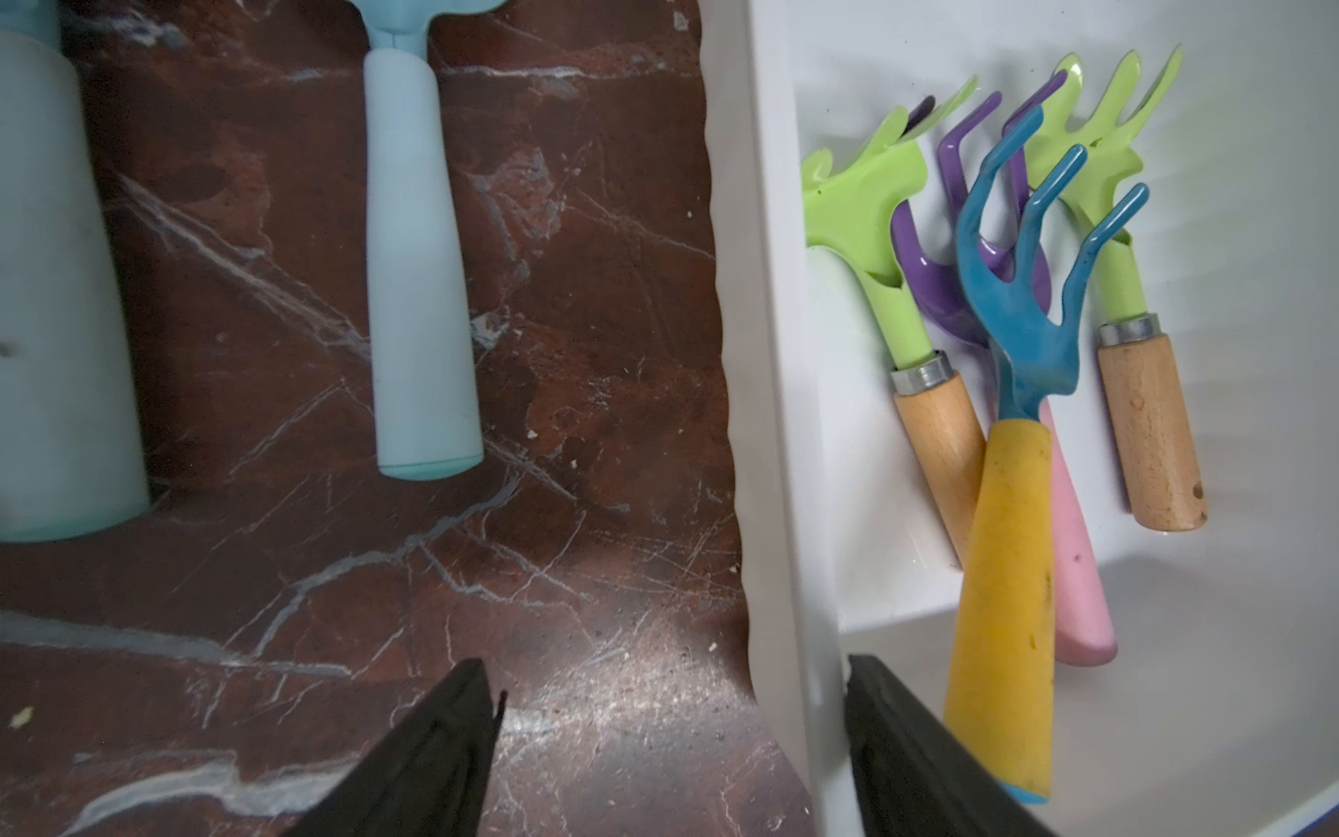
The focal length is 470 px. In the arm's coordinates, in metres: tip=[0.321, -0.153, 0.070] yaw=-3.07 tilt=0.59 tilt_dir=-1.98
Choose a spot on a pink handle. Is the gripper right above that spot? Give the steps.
Pink handle: at (1079, 579)
Spot straight below the gripper: (613, 590)
Offset right in the image: about 0.176 m
Offset up in the image: about -0.006 m (measured in the arm's xy plane; from this camera angle, the point appears above the landing spot)
Image right, in the arm's axes = (cos(yaw), sin(yaw)) = (cos(-3.07), sin(-3.07)) = (-0.997, -0.072)
Image up, in the arm's axes = (-sin(yaw), cos(yaw)) = (0.072, -0.997)
Move = offset right * image right + offset up * image up = 0.176 * (-0.997, -0.072) + (-0.006) * (0.072, -0.997) = (-0.176, -0.007) m
Target = tip + move = (0.321, -0.153) + (-0.176, -0.007) = (0.145, -0.160) m
Distance to move = sqrt((-0.176)^2 + (-0.007)^2) = 0.176 m
Lined up (within 0.02 m)? 0.176 >= 0.02, so no
